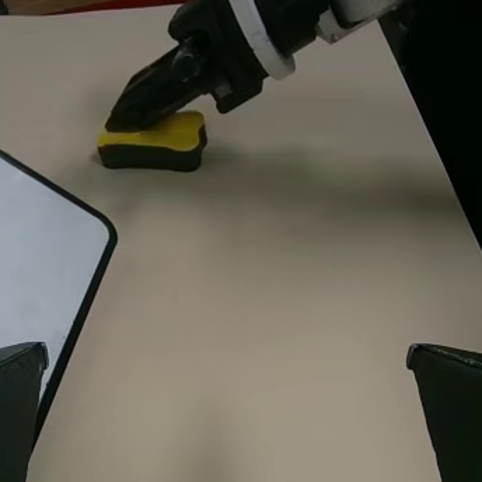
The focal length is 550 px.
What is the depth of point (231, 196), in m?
0.333
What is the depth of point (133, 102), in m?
0.330
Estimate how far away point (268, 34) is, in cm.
27.9
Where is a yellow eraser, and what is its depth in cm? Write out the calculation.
Location: (152, 139)
Edge pixels: (97, 141), (205, 141)
Size in the image = 205 - 97 = 108 px
True size ~ 7.0 cm
Distance from the camera = focal length * true size / size in the image = 550 * 7.0 / 108 = 35.6 cm
